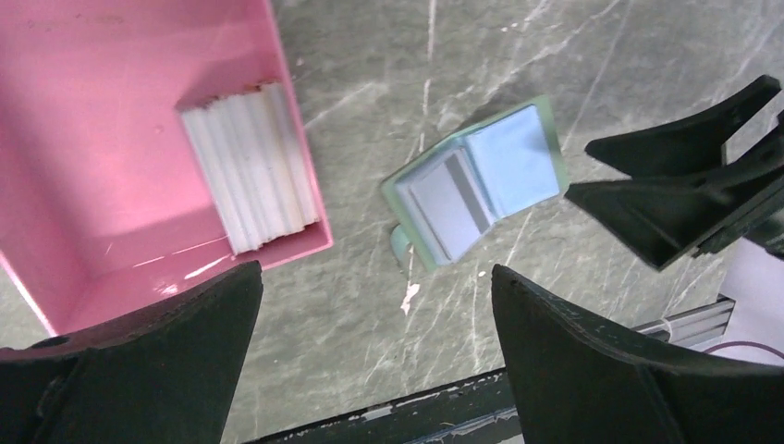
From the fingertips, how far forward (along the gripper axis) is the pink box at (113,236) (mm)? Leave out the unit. 71
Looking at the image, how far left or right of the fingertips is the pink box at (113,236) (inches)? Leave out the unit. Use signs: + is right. -6.7
